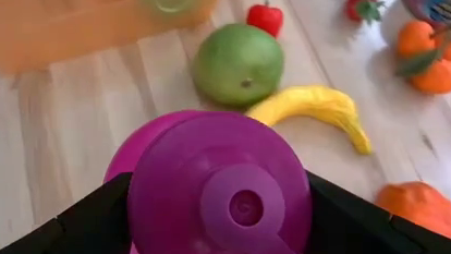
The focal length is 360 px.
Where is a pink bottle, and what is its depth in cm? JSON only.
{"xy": [221, 200], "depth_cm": 7.7}
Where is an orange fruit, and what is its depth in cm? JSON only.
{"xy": [412, 200], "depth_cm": 26.9}
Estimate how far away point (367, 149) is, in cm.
33.7
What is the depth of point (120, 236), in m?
0.09
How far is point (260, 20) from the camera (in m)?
0.36
